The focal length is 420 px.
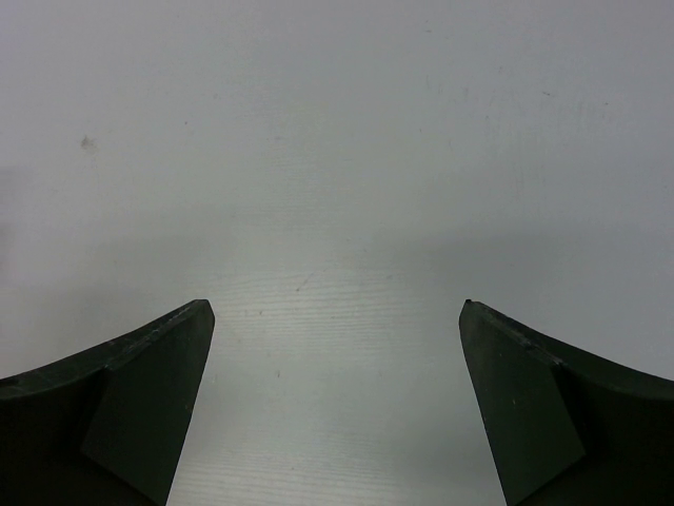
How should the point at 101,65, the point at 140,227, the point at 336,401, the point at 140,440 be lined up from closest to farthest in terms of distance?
the point at 140,440 → the point at 336,401 → the point at 140,227 → the point at 101,65

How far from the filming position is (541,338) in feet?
0.328

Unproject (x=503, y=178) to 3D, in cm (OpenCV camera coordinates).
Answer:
(13.7, -5.8, 33.1)

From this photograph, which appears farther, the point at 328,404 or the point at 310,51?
the point at 310,51

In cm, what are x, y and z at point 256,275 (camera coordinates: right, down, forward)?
(-6.4, 2.0, 34.7)

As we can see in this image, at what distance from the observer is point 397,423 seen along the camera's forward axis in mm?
300

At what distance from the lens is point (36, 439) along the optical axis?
0.211 feet

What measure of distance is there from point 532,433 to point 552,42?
1.218ft

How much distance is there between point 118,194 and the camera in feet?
1.282

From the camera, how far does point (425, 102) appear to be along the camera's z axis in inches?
14.18

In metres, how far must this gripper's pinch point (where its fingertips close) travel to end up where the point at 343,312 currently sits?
0.180

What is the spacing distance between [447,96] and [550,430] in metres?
0.327

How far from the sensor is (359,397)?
1.012 ft

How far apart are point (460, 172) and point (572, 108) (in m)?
0.105

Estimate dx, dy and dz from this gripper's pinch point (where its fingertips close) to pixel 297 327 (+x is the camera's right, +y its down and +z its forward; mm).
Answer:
(-28, 39, 181)

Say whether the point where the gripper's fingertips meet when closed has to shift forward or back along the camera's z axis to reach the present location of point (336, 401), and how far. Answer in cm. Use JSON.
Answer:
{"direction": "forward", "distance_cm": 16.2}

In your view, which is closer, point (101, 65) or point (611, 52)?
point (611, 52)

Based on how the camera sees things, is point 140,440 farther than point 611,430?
Yes

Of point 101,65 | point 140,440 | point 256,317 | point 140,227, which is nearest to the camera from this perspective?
point 140,440

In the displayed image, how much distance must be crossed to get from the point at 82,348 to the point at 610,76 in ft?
1.644

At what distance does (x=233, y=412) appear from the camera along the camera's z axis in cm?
32.2

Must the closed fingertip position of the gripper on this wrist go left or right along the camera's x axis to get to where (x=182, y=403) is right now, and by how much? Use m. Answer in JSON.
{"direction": "left", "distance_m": 0.044}

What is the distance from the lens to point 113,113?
416 millimetres

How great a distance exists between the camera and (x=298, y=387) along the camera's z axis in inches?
12.53

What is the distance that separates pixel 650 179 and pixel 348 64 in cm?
26.6

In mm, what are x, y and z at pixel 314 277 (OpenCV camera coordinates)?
(-15, 21, 338)

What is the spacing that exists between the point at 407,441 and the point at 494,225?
0.574ft
